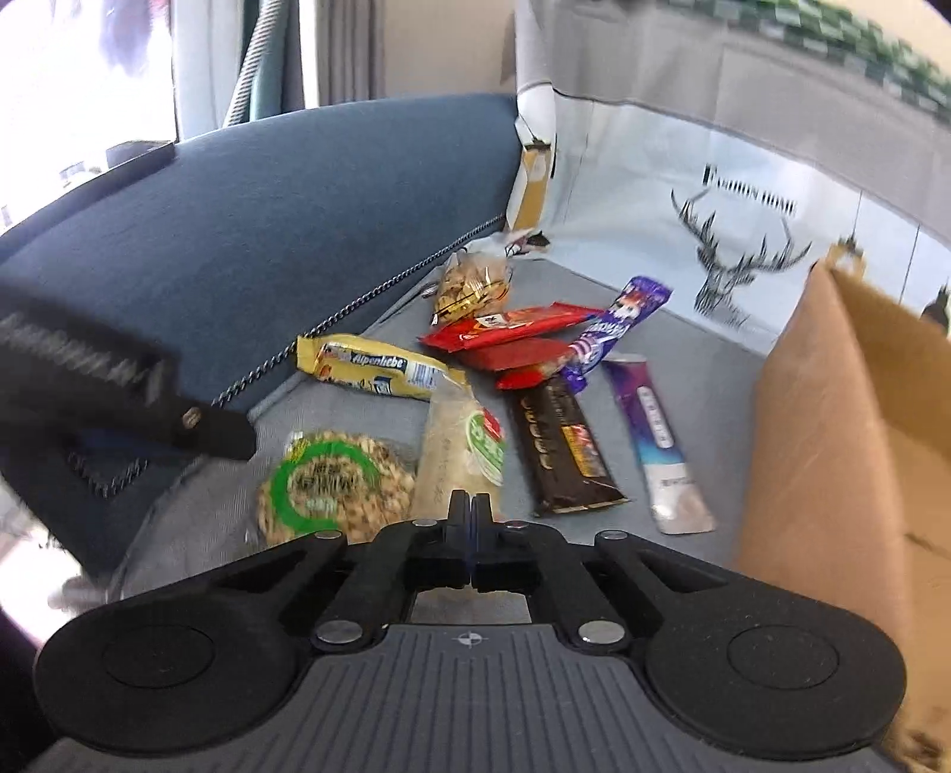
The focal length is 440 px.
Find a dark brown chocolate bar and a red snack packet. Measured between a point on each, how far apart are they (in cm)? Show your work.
Dark brown chocolate bar: at (569, 476), depth ~ 25.4 cm
Red snack packet: at (520, 352), depth ~ 31.7 cm
Difference across the image ~ 8.2 cm
Depth difference = 31.7 - 25.4 = 6.3 cm
Distance = sqrt(difference across the image**2 + depth difference**2) = sqrt(8.2**2 + 6.3**2) = 10.3 cm
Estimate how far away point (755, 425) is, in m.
0.308
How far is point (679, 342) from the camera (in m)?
0.393
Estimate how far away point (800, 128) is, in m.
0.352
